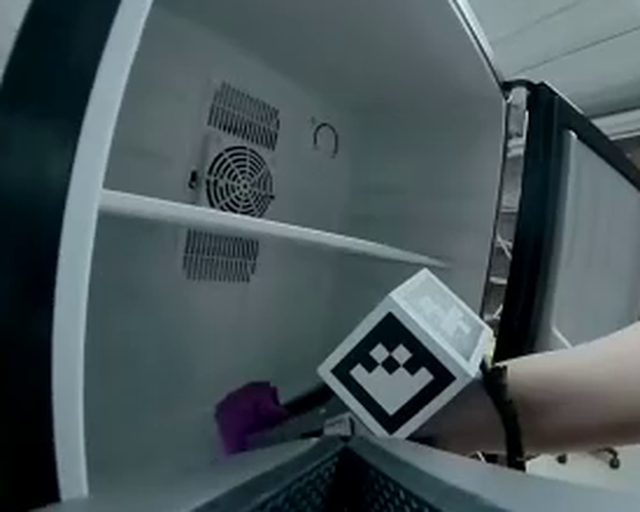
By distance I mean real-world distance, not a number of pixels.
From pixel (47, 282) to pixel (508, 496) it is five inches.
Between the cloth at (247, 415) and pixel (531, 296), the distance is twelve inches.
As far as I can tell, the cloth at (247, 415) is eleven inches from the camera.
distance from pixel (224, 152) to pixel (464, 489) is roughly thirteen inches
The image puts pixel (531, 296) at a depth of thirteen inches.
